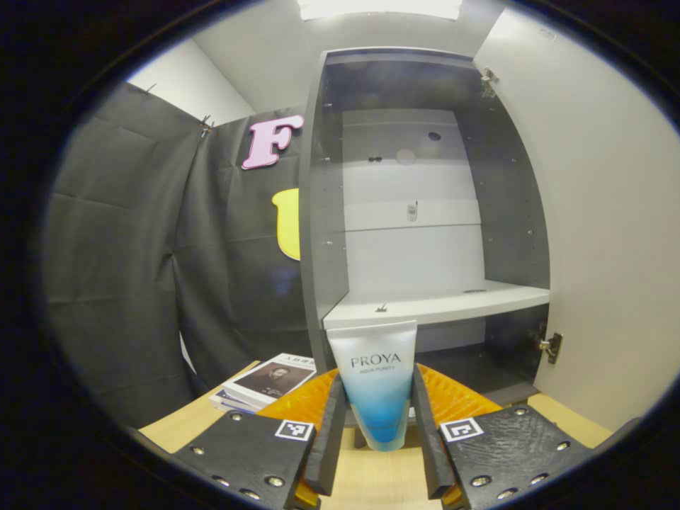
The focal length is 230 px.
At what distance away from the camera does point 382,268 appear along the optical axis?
58.1 cm

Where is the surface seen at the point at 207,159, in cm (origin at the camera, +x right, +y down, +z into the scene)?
(-74.2, -57.7, 97.3)

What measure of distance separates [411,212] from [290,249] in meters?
0.474

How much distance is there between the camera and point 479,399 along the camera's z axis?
0.072 m

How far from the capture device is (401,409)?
4.26 inches

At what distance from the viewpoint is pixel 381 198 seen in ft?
1.957

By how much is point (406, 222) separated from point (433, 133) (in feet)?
1.212

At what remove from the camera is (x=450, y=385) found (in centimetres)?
9.3

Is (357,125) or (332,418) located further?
(357,125)

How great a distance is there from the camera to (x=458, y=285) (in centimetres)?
52.5

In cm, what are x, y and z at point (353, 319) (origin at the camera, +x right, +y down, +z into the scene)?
(1.6, 9.6, 28.7)

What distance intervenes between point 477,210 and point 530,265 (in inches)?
11.43

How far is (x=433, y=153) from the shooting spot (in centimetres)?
58.2

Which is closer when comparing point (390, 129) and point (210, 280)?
point (390, 129)

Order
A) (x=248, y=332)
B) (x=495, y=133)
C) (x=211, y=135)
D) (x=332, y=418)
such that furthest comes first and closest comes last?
(x=211, y=135) > (x=248, y=332) > (x=495, y=133) > (x=332, y=418)

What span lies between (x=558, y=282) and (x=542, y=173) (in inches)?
7.97

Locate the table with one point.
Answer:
(378, 481)

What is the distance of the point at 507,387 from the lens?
0.255 meters
